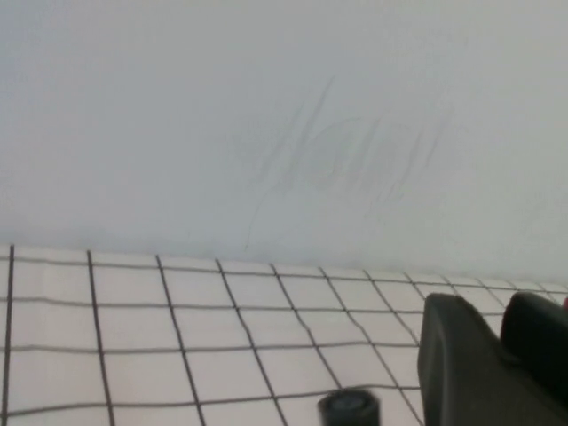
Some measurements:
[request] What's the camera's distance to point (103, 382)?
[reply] 26.4 cm
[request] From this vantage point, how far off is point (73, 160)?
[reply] 33.7 cm
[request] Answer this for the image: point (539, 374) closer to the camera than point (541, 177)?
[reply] Yes
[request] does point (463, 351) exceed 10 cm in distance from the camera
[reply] No
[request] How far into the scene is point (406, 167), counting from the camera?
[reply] 43.8 cm
